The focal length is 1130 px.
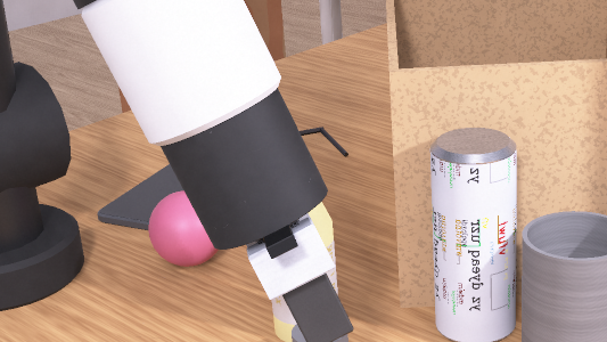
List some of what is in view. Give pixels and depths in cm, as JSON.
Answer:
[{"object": "ball", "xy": [179, 231], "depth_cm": 82.4}, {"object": "can", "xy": [474, 235], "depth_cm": 68.5}, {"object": "mug", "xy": [580, 292], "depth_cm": 65.2}]

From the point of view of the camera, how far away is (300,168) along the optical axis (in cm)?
53.2

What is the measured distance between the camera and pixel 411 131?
0.723 m

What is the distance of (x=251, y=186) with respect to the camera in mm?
521

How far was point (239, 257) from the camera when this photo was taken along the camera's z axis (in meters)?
0.865

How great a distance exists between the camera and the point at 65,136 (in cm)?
81.9

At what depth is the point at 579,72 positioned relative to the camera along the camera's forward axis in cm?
70.1

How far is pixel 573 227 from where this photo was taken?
0.706m

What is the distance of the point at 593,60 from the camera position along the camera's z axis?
70.0 cm
